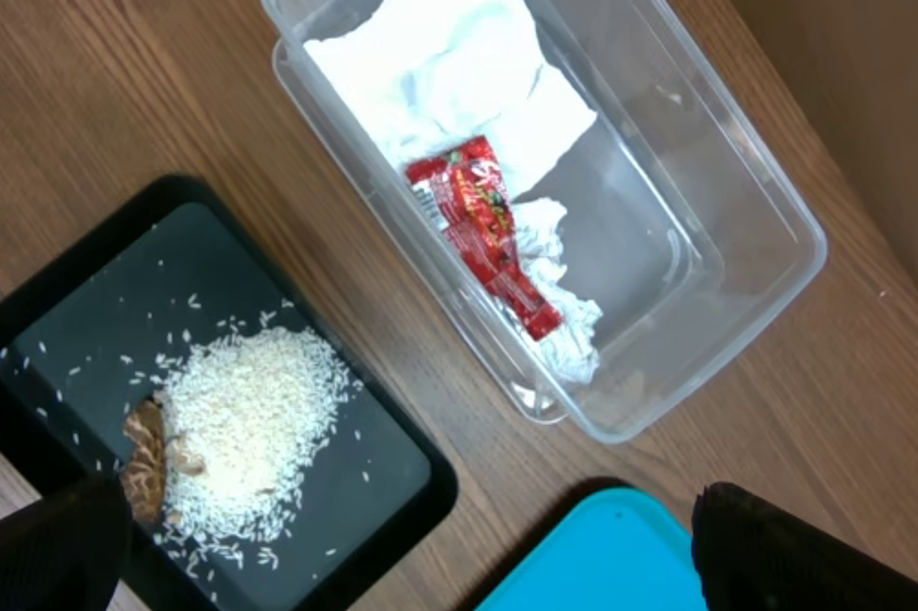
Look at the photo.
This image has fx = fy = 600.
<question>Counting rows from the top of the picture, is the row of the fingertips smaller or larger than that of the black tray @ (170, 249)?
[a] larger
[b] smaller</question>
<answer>[a]</answer>
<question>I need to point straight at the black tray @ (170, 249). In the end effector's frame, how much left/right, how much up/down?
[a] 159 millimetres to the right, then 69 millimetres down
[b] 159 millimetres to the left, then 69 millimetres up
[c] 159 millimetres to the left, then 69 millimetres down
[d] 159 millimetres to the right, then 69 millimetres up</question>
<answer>[c]</answer>
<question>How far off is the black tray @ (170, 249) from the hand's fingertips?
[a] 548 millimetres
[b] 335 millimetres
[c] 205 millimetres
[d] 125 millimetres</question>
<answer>[b]</answer>
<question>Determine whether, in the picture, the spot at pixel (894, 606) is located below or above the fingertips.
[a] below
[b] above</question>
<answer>[a]</answer>
